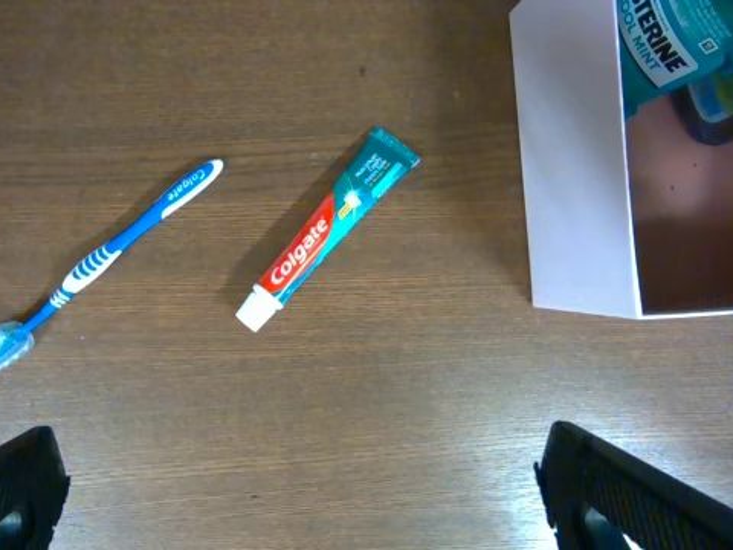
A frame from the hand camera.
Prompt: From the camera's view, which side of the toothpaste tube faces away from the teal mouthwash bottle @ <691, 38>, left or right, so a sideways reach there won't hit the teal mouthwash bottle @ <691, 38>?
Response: left

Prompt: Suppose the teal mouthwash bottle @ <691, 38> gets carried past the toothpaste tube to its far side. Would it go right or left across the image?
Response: left

